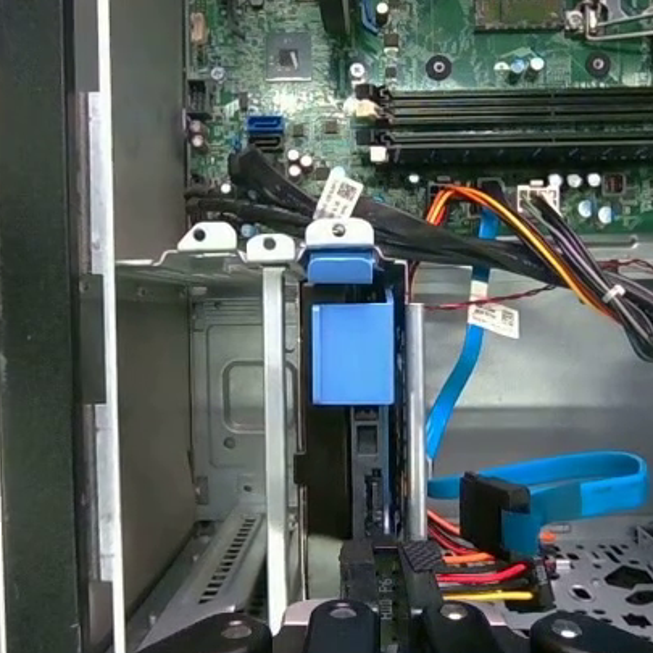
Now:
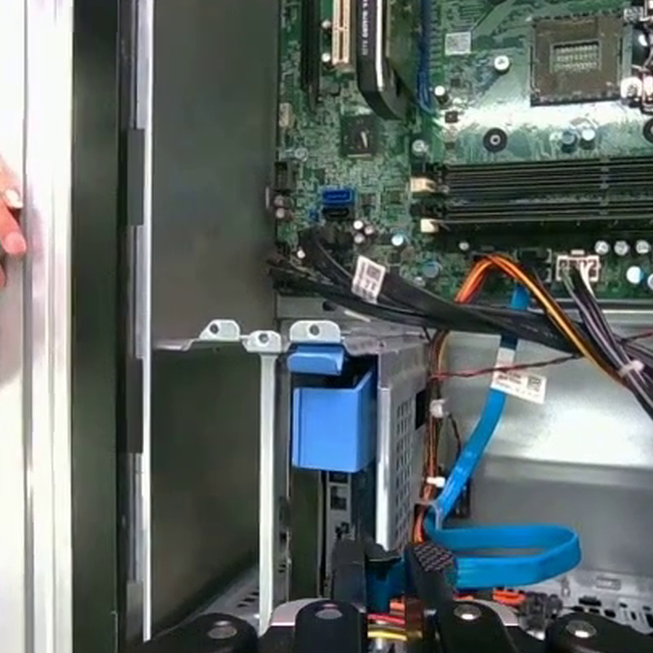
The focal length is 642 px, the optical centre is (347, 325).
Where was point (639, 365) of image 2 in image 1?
[621, 289]
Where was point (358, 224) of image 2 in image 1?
[294, 155]
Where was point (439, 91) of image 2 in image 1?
[382, 9]
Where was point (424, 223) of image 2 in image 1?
[375, 151]
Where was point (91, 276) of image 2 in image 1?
[24, 159]
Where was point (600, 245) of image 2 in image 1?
[553, 178]
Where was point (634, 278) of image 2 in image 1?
[585, 212]
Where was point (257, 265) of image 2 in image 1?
[172, 200]
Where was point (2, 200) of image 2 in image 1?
out of view
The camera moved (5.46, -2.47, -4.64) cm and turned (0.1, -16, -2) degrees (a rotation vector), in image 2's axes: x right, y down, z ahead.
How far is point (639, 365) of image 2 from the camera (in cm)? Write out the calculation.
Same point in image 1: (621, 289)
Lens distortion: small
With the camera's turn undone = (621, 289) rotated by (-0.1, 16, 2) degrees = (870, 298)
Parallax in x = 870 - 639 = 231 px
Pixels from centre = 870 - 347 = 523 px
Depth = (focal length · move right - pixels from centre · move ahead) / parallax = (642 · 5.46 - 523 · (-4.64)) / 231 = (3505.32 - (-2426.72)) / 231 = 5932.04 / 231 = 25.7 cm
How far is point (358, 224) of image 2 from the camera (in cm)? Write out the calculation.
Same point in image 1: (294, 155)
Lens distortion: small
With the camera's turn undone = (294, 155) rotated by (-0.1, 16, 2) degrees = (481, 155)
Parallax in x = 481 - 358 = 123 px
Pixels from centre = 481 - 347 = 134 px
Depth = (focal length · move right - pixels from centre · move ahead) / parallax = (642 · 5.46 - 134 · (-4.64)) / 123 = (3505.32 - (-621.76)) / 123 = 4127.08 / 123 = 33.6 cm
